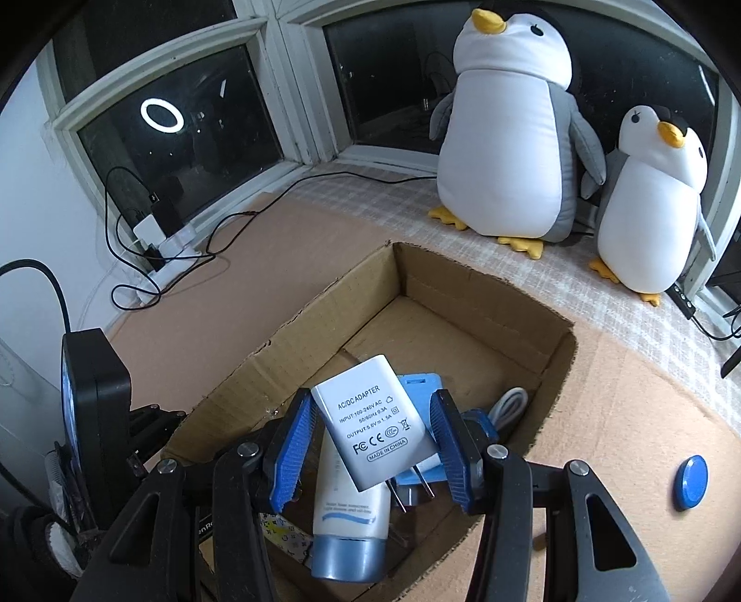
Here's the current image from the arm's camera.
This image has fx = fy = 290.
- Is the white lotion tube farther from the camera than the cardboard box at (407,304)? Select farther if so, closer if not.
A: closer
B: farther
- A
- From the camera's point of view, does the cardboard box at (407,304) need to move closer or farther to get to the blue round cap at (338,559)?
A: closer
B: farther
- A
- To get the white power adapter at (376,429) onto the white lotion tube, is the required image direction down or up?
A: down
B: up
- A
